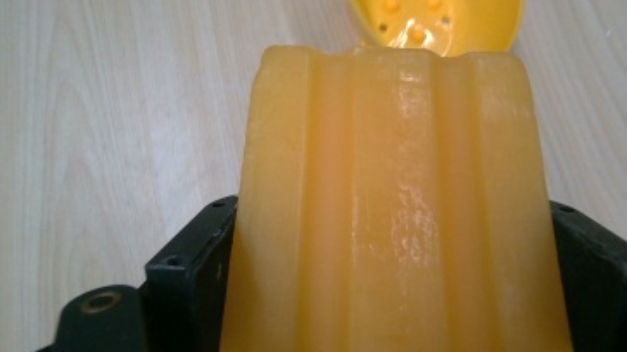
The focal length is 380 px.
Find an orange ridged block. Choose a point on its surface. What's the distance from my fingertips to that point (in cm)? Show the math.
Where the fingertips would meet: at (377, 216), depth ≈ 11.2 cm
Orange ridged block: at (396, 290), depth ≈ 7.5 cm
Forward = object depth - fingertip depth = 7.5 - 11.2 = -3.7 cm
Right of the fingertips ≈ 0.1 cm
Down from the fingertips ≈ 1.2 cm
Distance = √(forward² + right² + down²) = √((-3.7)² + 0.1² + 1.2²) = 3.9 cm
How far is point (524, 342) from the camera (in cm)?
7.3
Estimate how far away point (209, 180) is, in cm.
18.5
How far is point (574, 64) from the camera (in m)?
0.21
